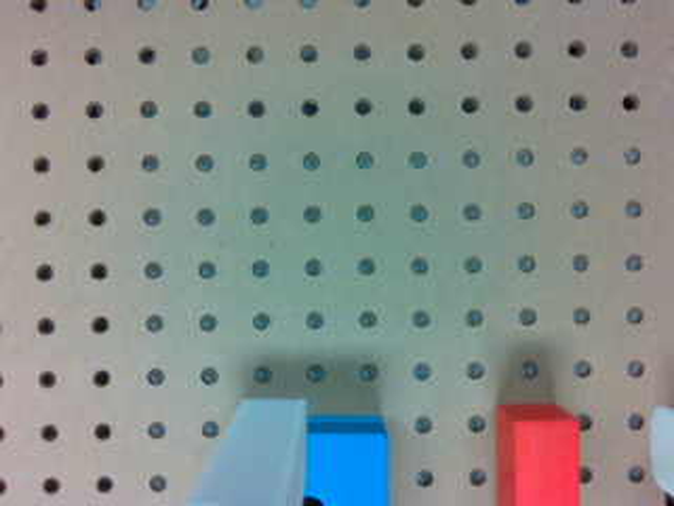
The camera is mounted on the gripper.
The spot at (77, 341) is 0.000 metres above the tabletop.
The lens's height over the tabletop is 0.301 metres.
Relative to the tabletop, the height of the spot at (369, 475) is 0.029 metres.
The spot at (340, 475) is 0.030 metres above the tabletop.
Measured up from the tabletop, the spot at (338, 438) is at 0.030 metres.
